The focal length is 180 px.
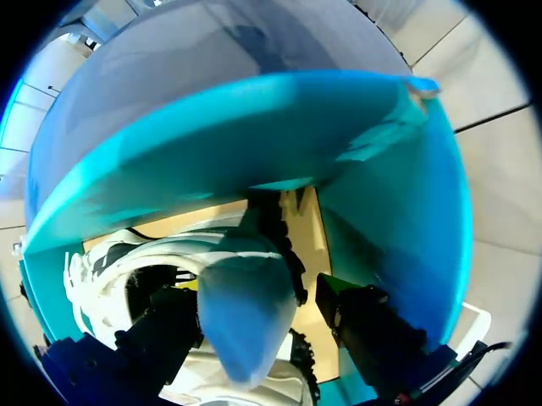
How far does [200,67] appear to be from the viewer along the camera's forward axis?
0.165 metres

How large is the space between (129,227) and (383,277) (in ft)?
0.755

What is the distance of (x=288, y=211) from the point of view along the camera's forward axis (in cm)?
16.0

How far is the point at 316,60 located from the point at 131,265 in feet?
0.879

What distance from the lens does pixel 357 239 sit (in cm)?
9.3

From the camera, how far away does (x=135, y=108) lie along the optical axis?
6.59 inches

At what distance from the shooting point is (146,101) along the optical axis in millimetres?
167

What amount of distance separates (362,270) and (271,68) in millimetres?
220

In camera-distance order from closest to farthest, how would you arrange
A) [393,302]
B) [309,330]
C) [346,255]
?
1. [393,302]
2. [346,255]
3. [309,330]

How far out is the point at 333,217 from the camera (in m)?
0.131

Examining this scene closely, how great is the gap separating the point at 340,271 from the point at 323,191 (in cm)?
7.0

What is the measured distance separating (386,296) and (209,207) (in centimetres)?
15.2

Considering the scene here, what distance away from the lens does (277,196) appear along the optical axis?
0.160 m

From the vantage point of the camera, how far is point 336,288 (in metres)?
0.079

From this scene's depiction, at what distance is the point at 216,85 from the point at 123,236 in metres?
0.205

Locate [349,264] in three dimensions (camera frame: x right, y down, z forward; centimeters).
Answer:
(5.6, 4.0, 11.2)

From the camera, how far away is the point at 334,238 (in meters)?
0.137

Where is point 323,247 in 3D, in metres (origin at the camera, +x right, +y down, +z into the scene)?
(0.051, 0.037, 0.159)

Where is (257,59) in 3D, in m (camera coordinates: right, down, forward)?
(-0.015, -0.181, 0.164)

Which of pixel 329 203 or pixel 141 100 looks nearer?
pixel 329 203

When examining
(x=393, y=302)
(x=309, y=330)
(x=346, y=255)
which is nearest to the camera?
(x=393, y=302)

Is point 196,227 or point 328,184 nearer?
point 328,184
